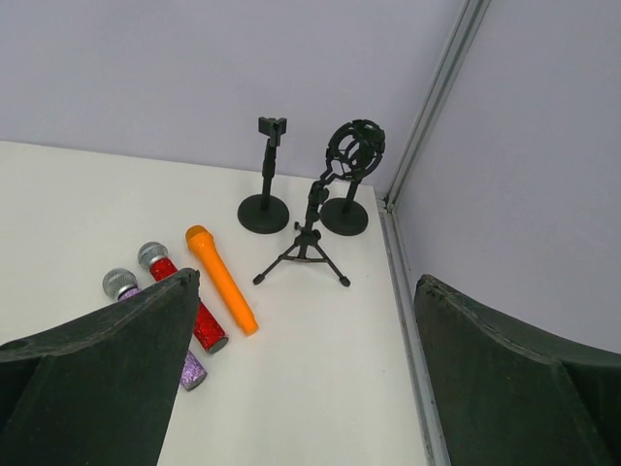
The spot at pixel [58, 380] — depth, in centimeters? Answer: Approximately 6.8 cm.
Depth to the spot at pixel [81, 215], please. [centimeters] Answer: Approximately 73.1 cm.
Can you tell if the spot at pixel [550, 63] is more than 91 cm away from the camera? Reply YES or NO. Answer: NO.
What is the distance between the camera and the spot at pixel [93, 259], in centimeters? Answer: Approximately 66.6 cm.
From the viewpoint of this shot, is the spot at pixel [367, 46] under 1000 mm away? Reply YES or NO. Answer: YES.
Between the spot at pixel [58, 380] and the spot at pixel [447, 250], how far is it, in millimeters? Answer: Approximately 684 mm.
